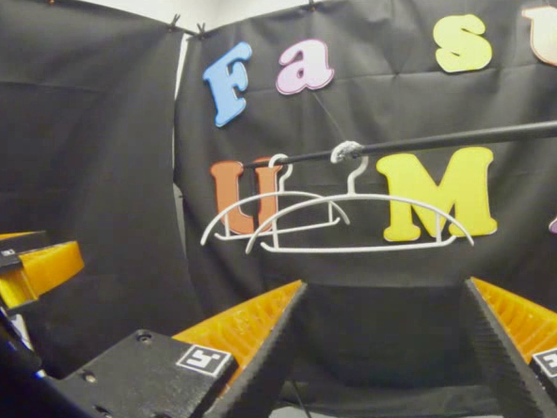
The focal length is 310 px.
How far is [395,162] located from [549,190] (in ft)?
1.612

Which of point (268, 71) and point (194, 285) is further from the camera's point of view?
point (194, 285)

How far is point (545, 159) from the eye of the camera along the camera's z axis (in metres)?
0.588

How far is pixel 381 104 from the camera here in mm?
858

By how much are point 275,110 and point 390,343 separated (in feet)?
3.381

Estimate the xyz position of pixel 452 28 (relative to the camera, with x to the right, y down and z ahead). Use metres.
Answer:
(0.531, -0.689, 0.697)

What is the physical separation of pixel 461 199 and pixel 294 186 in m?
0.551

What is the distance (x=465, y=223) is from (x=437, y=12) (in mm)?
847

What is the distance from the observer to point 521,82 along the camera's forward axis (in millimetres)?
601

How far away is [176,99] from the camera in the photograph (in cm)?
118.3

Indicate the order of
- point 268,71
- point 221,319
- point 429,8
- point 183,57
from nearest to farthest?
1. point 221,319
2. point 429,8
3. point 268,71
4. point 183,57

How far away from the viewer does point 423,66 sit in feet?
2.543

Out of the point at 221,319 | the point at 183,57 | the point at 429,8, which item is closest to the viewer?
the point at 221,319

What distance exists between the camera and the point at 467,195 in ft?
2.423

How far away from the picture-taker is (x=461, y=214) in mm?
754

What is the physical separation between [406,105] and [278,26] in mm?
658

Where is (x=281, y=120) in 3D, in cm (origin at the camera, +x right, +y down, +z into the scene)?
(0.0, -35.0, 101.7)

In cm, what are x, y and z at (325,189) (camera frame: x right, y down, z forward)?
(15.3, -7.2, 97.0)

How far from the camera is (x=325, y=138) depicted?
961 millimetres

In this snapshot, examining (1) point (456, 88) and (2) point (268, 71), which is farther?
(2) point (268, 71)

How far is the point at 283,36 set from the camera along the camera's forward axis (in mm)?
997

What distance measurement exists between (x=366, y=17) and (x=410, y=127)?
0.519 metres

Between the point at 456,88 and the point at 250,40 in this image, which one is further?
the point at 250,40
